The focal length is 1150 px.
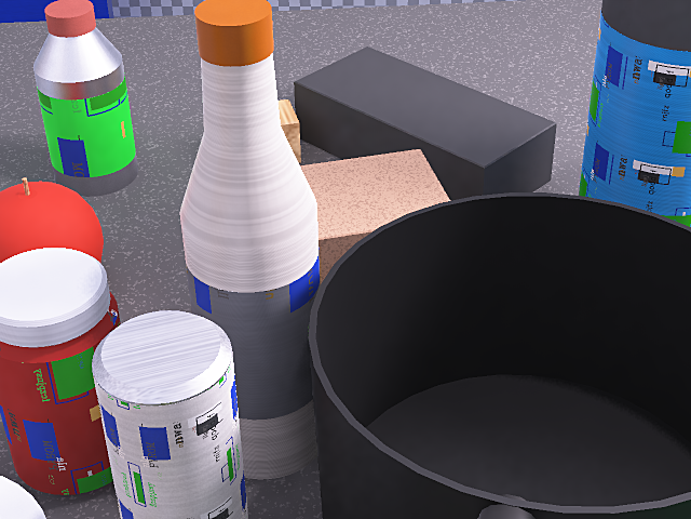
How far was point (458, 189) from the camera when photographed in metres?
0.729

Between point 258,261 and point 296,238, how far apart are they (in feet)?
0.062

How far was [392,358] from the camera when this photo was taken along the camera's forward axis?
1.891ft

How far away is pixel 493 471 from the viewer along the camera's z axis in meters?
0.557

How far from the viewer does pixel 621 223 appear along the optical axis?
21.48 inches

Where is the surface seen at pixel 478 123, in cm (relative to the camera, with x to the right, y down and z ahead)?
(8.6, -8.8, 74.7)

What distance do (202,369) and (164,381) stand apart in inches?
0.58

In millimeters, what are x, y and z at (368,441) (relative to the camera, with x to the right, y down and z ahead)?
(8, 66, 421)

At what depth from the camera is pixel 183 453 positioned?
433 millimetres

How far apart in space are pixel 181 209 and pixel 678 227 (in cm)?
22.5

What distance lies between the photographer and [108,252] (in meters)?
0.716

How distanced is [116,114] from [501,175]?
0.251m

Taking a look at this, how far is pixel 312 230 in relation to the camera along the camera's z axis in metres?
0.498

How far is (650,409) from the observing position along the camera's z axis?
58.8 centimetres

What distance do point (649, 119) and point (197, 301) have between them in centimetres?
26.3

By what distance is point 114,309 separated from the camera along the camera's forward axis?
52.4cm

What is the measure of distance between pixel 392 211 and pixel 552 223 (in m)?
0.103

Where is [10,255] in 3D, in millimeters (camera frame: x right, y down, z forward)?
(-184, -2, 629)
